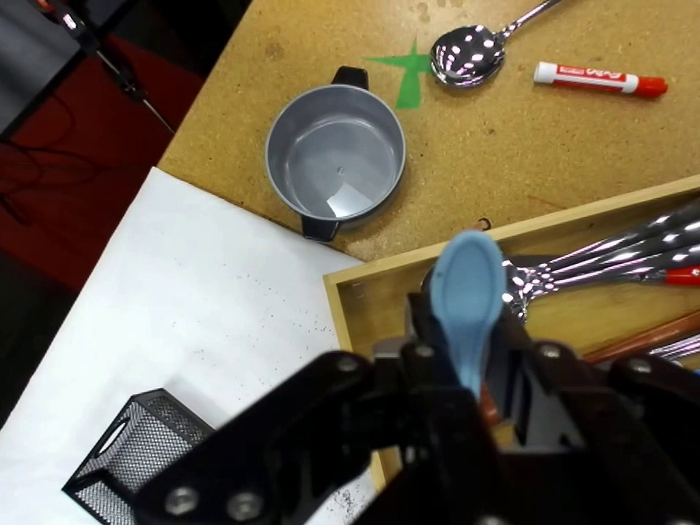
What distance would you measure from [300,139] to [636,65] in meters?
0.331

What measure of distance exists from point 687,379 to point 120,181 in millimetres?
1331

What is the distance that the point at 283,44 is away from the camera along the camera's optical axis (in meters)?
0.546

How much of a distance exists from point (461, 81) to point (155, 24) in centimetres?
113.5

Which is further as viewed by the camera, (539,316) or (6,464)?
(6,464)

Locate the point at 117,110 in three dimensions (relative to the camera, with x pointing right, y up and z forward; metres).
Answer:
(-0.558, 0.366, 1.305)

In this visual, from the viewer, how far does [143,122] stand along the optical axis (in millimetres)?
1298

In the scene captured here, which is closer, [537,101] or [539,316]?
[539,316]

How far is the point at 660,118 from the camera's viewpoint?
50.1cm

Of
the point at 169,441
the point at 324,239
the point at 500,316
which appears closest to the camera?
the point at 500,316

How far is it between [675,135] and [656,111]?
2.9 centimetres

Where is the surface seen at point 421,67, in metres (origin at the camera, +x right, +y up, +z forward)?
(0.071, 0.194, 0.530)

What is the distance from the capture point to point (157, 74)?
134.6 cm

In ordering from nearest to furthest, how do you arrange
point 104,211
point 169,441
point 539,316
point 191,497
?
point 191,497, point 539,316, point 169,441, point 104,211

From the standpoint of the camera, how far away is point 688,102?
0.501 meters

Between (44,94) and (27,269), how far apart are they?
33.24 inches

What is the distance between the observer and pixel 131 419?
1.595 feet

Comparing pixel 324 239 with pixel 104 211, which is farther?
pixel 104 211

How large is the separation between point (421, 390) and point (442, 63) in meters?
0.458

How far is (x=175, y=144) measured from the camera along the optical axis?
21.28 inches

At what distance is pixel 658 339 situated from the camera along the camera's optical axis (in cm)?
35.4

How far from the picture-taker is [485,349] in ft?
0.520

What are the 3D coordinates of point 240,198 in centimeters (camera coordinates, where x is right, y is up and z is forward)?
(-10.7, 6.2, 52.7)
